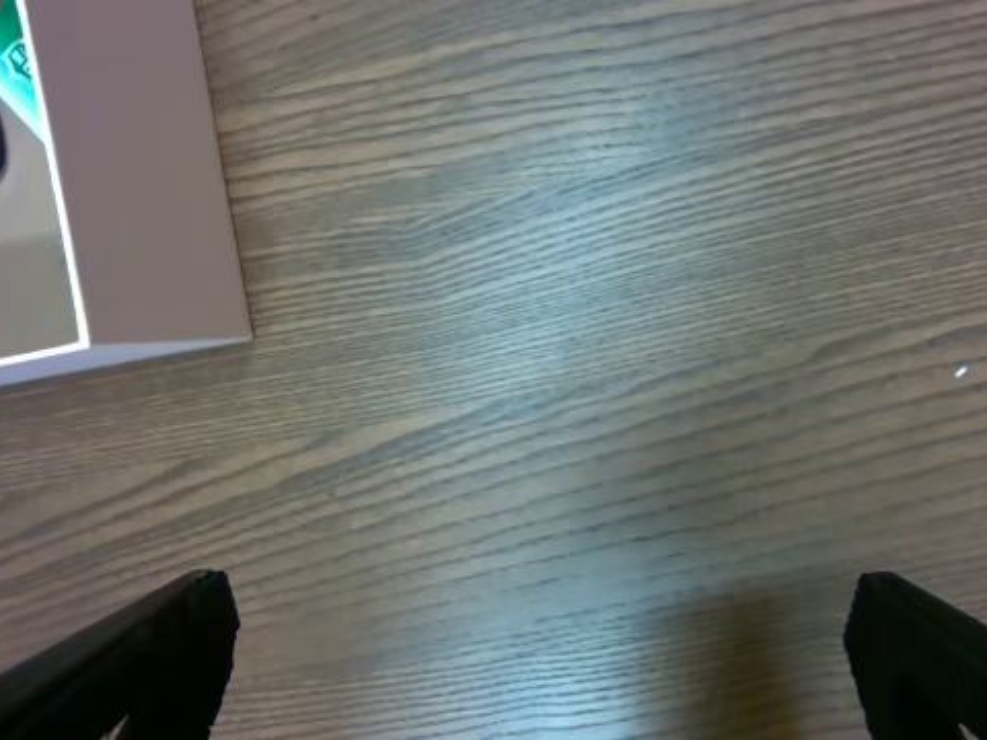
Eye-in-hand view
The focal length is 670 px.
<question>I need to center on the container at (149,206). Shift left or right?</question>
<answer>Relative to the end effector, the container at (149,206) falls on the left.</answer>
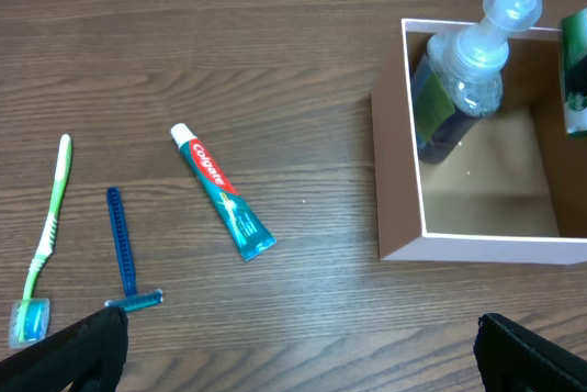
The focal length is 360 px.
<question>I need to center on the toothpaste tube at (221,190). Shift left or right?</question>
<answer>Relative to the end effector, the toothpaste tube at (221,190) falls on the left.</answer>
